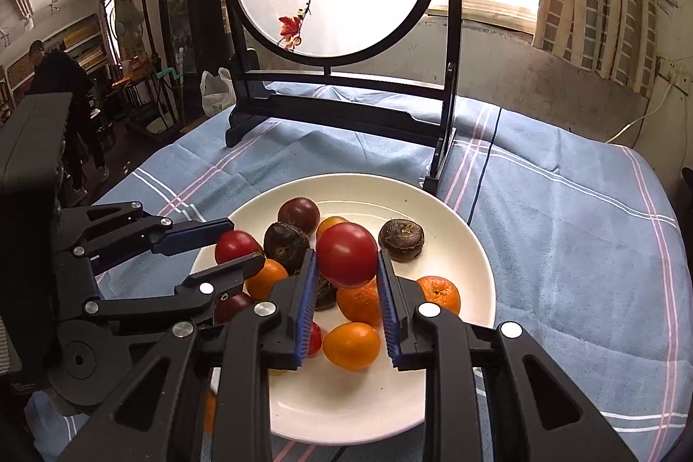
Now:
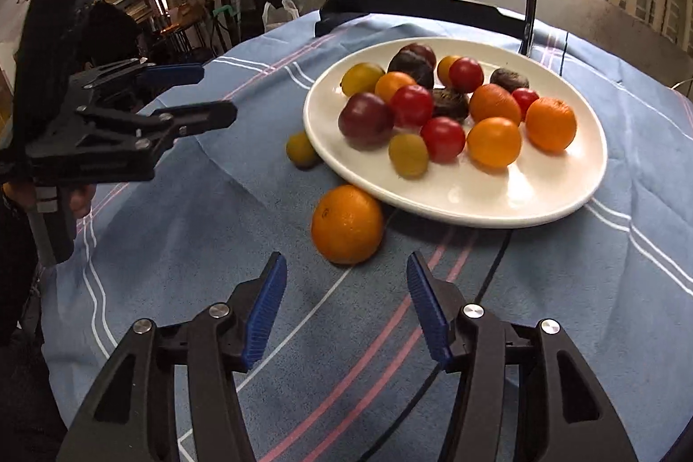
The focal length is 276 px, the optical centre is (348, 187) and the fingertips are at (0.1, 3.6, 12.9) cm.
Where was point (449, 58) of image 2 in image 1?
[332, 219]
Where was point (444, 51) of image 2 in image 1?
[336, 194]
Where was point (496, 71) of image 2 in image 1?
[385, 226]
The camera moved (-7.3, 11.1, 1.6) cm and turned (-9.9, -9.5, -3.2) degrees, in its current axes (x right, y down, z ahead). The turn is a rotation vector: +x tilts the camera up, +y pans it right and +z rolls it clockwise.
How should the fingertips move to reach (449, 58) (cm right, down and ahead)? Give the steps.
Match in image 1: (332, 219)
Lens distortion: too large to triangulate
Depth ≈ 22.6 cm
Right of the camera ≈ 9.5 cm
Down from the camera ≈ -12.2 cm
From the fingertips = (right, down, depth) - fingertips = (9.5, -12.2, 22.6) - (0.1, 3.6, 12.9) = (9.4, -15.8, 9.7) cm
Is that point where the fingertips would close? no
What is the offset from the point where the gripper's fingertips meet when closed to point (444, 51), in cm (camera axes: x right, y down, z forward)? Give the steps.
Match in image 1: (336, 194)
Lens distortion: too large to triangulate
Depth ≈ 27.7 cm
Right of the camera ≈ 11.2 cm
Down from the camera ≈ -15.8 cm
From the fingertips = (right, down, depth) - fingertips = (11.2, -15.8, 27.7) - (0.1, 3.6, 12.9) = (11.1, -19.4, 14.8) cm
Is that point where the fingertips would close? no
